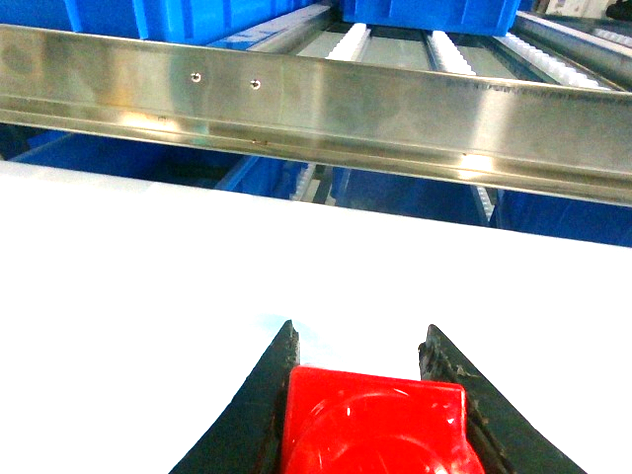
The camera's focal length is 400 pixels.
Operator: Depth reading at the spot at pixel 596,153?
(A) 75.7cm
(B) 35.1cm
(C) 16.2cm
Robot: B
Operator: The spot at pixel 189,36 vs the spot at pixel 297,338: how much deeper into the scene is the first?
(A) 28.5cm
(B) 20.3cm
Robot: A
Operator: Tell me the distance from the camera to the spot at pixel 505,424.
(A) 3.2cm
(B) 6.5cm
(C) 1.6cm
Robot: B
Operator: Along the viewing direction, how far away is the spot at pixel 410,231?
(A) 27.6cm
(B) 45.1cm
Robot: B
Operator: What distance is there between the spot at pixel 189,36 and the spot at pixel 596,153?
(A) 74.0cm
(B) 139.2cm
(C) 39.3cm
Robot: C
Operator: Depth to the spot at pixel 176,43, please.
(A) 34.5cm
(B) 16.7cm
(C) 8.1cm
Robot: A
